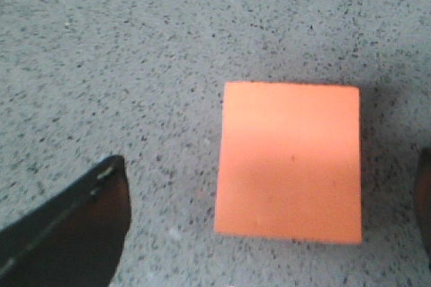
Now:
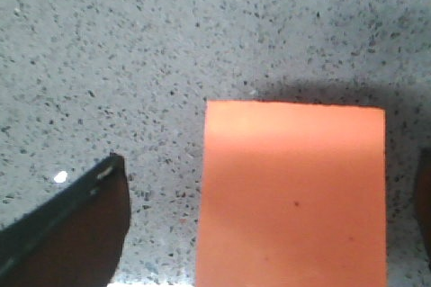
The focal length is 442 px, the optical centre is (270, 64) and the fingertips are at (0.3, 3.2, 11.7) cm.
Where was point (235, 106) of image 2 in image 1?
[246, 86]
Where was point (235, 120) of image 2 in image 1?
[246, 96]
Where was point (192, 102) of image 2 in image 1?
[208, 97]
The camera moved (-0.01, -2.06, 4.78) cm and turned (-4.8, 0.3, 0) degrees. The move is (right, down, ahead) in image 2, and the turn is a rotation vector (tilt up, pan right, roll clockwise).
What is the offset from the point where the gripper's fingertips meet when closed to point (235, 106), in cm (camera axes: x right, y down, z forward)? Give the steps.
In image 1: (246, 86)
Lens distortion: small
Corrected for the turn = (246, 86) rotated by (4.8, -0.3, 0) degrees = (244, 49)
Parallax in y = 49 - 106 = -57 px
Pixels from centre = 49 - 64 = -15 px
Depth = (focal length · move down - pixels from centre · move ahead) / parallax = (442 · (-2.06) - (-15) · 4.78) / (-57) = (-910.52 - (-71.7)) / (-57) = -838.82 / (-57) = 14.7 cm
Right of the camera = (x - centre x) · depth / focal length = (235 - 270) · 14.7 / 442 = -1.2 cm
Down from the camera = (y - centre y) · depth / focal length = (106 - 64) · 14.7 / 442 = 1.4 cm
Offset = (right, down, depth) - fingertips = (-1.2, 1.4, 14.7) - (0.3, 3.2, 11.7) = (-1.5, -1.8, 3.0) cm
Would closing now pinch that exact spot? no
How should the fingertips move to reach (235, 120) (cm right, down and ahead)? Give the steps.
In image 1: (246, 96)
Lens distortion: small
Corrected for the turn = (246, 96) rotated by (4.8, -0.3, 0) degrees = (244, 59)
Parallax in y = 59 - 120 = -61 px
Pixels from centre = 59 - 64 = -5 px
Depth = (focal length · move down - pixels from centre · move ahead) / parallax = (442 · (-2.06) - (-5) · 4.78) / (-61) = (-910.52 - (-23.9)) / (-61) = -886.62 / (-61) = 14.5 cm
Right of the camera = (x - centre x) · depth / focal length = (235 - 270) · 14.5 / 442 = -1.1 cm
Down from the camera = (y - centre y) · depth / focal length = (120 - 64) · 14.5 / 442 = 1.8 cm
Offset = (right, down, depth) - fingertips = (-1.1, 1.8, 14.5) - (0.3, 3.2, 11.7) = (-1.4, -1.4, 2.8) cm
Would closing now pinch that exact spot? no
